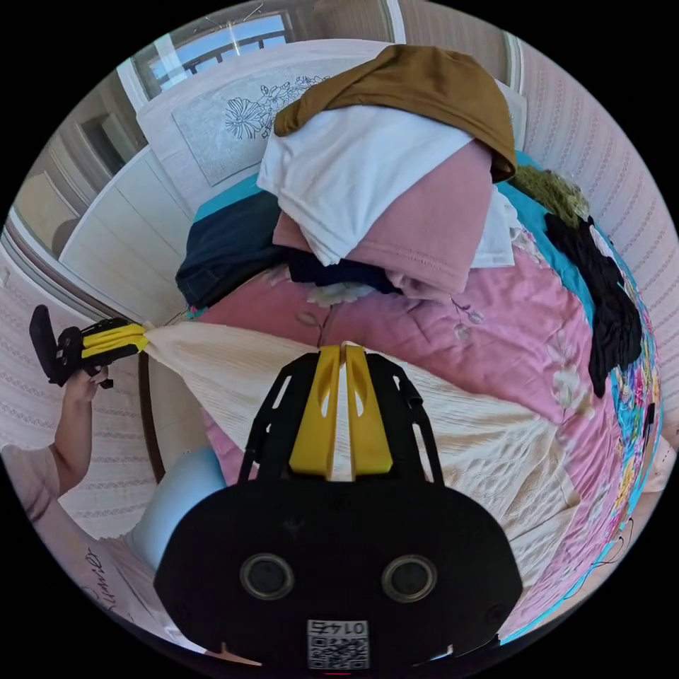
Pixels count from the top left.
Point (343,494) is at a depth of 0.046 meters.
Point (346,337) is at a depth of 0.323 meters.
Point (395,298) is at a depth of 0.341 meters.
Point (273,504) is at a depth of 0.043 meters.
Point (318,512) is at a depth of 0.042 meters.
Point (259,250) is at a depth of 0.373 meters.
